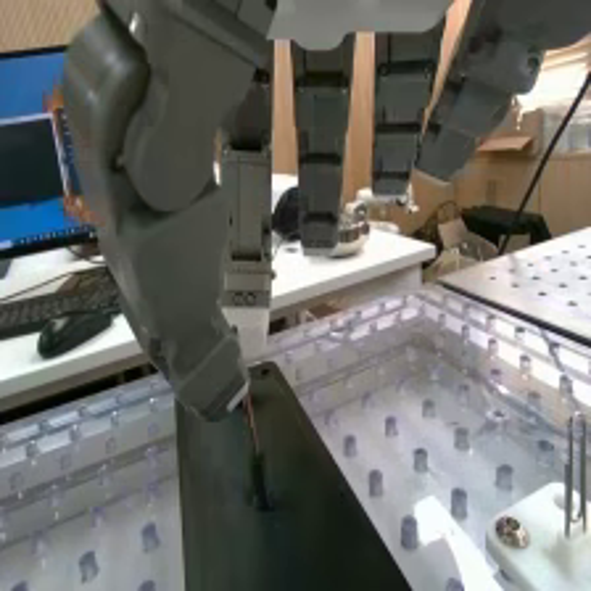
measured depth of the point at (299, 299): 622 mm
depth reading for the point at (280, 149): 2570 mm
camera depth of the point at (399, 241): 768 mm
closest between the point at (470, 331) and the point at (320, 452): the point at (320, 452)
